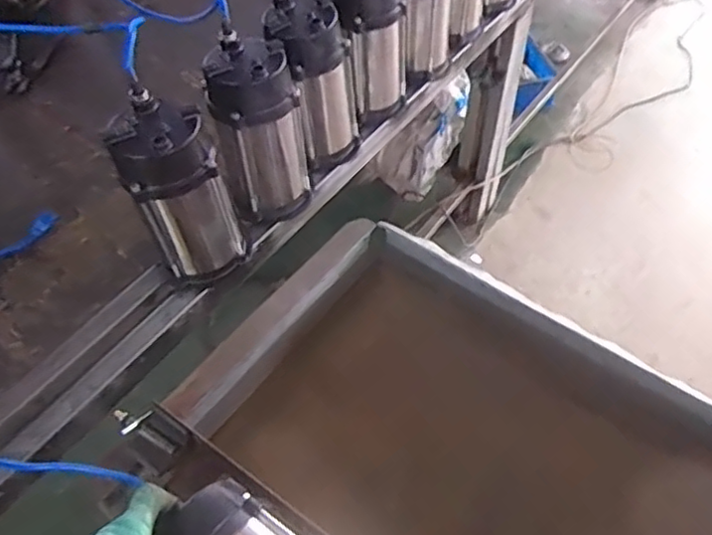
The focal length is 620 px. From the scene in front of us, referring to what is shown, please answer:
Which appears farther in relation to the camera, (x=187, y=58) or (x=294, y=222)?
(x=187, y=58)

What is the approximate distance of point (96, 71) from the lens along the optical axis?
115.5 cm

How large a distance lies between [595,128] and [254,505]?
2.056 metres

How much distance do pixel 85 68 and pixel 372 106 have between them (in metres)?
0.536

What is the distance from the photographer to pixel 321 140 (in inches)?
40.45

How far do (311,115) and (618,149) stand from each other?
1.598 metres

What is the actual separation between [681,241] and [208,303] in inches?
62.67

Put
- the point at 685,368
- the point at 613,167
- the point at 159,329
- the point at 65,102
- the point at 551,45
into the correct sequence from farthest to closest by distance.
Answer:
the point at 551,45 > the point at 613,167 > the point at 685,368 > the point at 65,102 > the point at 159,329

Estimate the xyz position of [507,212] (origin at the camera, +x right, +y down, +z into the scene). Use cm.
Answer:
(50.4, -18.3, 202.0)

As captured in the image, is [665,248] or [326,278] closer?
[326,278]

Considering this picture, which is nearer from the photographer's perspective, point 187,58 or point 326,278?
point 326,278

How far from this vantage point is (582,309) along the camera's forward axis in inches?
70.25

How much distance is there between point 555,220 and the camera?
6.614 feet

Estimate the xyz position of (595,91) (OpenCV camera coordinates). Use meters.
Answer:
(0.942, -0.691, 2.374)

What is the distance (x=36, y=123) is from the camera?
1.132 m

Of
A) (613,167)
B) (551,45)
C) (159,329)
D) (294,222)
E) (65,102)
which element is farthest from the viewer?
(551,45)

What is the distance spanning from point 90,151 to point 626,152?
1.818 m

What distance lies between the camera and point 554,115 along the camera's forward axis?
2.265 m

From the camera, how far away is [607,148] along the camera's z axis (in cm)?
219.4

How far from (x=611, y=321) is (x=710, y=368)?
0.286m

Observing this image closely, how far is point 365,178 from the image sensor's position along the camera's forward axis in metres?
2.066

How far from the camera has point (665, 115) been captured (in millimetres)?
2314

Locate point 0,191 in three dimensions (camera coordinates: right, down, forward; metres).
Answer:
(-0.591, -0.127, 1.079)
